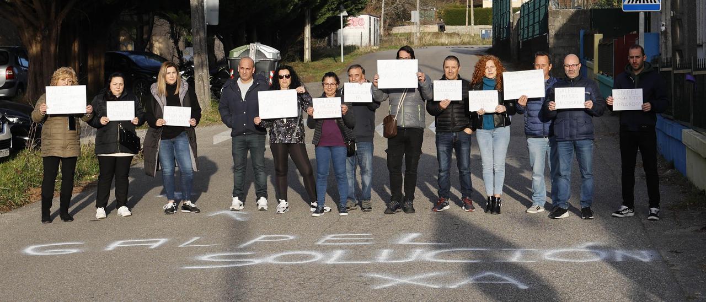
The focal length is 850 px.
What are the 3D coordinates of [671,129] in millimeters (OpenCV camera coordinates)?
(4042, -269, 10797)

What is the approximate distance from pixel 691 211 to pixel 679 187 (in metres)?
1.35

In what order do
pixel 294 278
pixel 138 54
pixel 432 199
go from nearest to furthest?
1. pixel 294 278
2. pixel 432 199
3. pixel 138 54

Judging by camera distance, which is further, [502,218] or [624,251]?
[502,218]

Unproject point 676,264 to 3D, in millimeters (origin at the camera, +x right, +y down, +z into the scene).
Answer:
(2425, 854, 6379)

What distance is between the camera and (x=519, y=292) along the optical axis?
5703 mm

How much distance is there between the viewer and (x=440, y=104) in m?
8.45

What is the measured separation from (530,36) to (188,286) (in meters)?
26.9

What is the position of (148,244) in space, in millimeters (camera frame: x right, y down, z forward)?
(-1827, 838, 7586)

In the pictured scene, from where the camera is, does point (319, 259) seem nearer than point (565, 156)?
Yes

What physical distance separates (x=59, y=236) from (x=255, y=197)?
2.65 metres

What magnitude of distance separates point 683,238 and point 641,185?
2.78 m

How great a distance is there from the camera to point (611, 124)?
15.9m

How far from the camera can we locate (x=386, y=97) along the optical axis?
8.59 meters

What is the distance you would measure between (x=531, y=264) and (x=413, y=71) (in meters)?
2.61

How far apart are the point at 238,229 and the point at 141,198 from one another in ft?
8.58

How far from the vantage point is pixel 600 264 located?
6414 millimetres

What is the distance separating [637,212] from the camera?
8.47 meters

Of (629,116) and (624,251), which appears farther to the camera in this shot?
(629,116)

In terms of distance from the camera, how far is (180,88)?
9.00 meters

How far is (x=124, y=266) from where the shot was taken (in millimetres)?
6754

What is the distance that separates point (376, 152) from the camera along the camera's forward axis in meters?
13.8

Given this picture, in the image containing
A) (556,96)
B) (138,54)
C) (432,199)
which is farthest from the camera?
(138,54)
